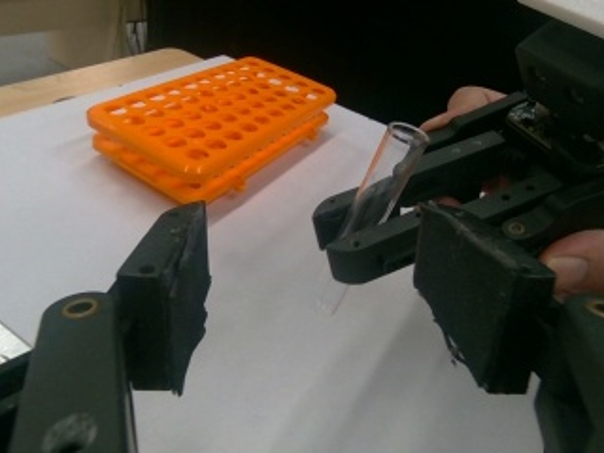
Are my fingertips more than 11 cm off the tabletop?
Yes.
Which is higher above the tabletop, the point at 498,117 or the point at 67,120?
It's the point at 498,117.
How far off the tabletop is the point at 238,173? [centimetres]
Its height is 2.2 cm.
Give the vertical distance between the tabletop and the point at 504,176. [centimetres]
It's 13.3 cm up.
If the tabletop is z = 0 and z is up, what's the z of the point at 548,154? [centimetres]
It's 15.3 cm up.
